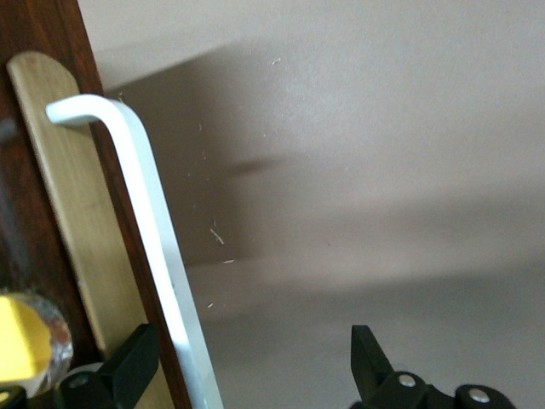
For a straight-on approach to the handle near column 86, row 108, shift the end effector six centimetres to the left and ten centimetres up.
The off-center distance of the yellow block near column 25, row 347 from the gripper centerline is eight centimetres to the left.
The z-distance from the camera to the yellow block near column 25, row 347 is twelve centimetres.
